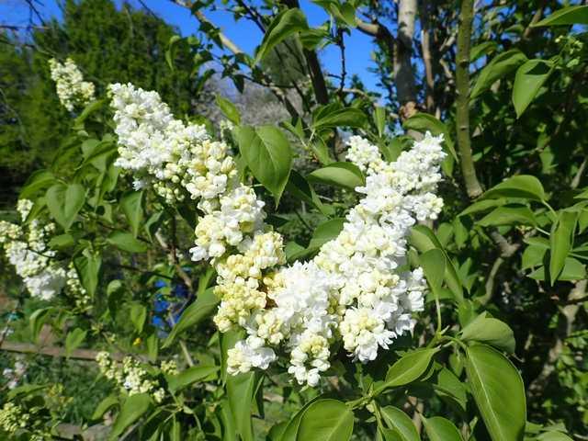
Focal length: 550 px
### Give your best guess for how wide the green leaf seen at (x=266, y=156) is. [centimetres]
3.8 cm.

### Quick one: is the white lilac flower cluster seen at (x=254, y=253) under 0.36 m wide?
Yes.

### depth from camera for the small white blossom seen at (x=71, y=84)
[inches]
30.9 in.

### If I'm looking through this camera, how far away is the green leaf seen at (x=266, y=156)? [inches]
17.6 in.

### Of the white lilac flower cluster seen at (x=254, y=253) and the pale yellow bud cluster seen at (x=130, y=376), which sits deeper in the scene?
The pale yellow bud cluster.

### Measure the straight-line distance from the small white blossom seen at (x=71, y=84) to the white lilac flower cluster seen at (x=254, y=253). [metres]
0.514 m.

